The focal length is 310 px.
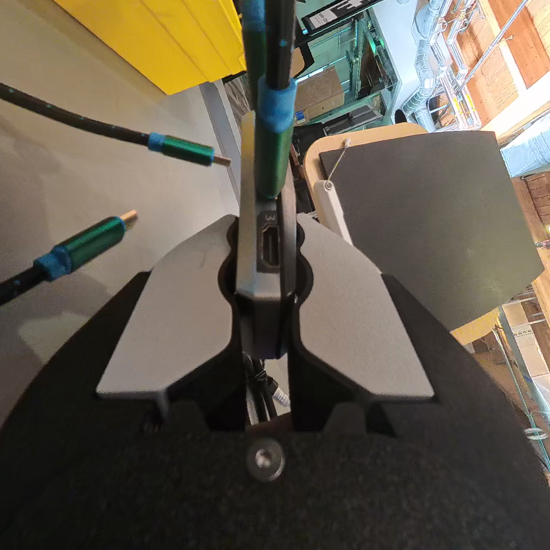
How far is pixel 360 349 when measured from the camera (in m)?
0.074

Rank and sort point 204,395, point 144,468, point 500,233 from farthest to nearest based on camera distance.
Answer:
point 500,233 > point 204,395 > point 144,468

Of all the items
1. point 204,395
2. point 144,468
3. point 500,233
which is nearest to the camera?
point 144,468

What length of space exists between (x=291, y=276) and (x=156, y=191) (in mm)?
205

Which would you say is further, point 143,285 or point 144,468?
point 143,285

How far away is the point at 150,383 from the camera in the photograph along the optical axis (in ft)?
0.215

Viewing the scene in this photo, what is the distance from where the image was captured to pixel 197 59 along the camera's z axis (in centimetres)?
27.9

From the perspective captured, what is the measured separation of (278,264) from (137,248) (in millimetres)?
150

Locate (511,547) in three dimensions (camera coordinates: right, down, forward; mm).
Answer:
(31, 35, 46)

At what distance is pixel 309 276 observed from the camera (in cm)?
9.4

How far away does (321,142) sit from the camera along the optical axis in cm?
43.1

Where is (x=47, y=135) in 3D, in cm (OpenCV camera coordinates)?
(-12.5, -7.7, 16.1)

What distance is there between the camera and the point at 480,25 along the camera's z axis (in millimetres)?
3993

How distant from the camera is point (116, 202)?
0.659 feet

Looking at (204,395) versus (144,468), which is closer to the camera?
(144,468)

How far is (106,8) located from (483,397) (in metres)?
0.306

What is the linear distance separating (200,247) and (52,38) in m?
0.203

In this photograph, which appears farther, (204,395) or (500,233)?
(500,233)

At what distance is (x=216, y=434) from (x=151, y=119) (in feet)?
0.996

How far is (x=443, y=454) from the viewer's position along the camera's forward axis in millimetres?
58

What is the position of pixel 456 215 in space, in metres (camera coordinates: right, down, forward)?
(0.286, -0.097, 0.495)

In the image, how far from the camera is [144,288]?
0.087 metres

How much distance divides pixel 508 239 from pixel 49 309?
66.2 cm
